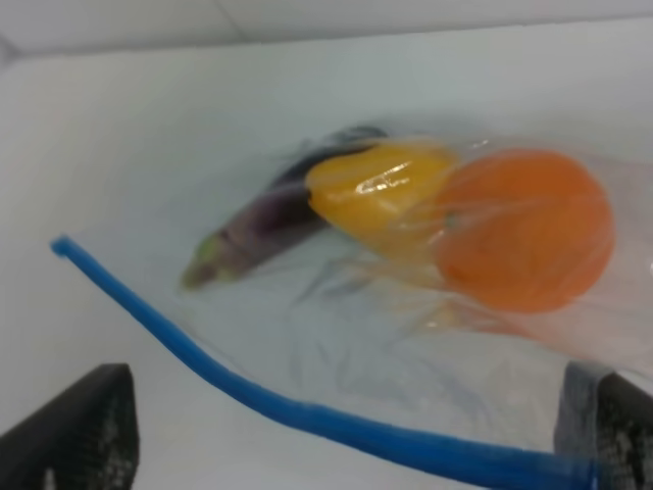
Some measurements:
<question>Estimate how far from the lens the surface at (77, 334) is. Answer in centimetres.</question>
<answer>44.5</answer>
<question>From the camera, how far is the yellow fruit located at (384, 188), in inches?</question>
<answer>13.2</answer>
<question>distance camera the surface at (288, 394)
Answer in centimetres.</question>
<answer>34.2</answer>
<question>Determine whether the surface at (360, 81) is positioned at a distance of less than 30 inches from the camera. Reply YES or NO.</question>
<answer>YES</answer>
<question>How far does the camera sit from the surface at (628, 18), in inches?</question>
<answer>13.5</answer>
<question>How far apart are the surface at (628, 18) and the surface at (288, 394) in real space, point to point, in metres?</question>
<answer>0.278</answer>
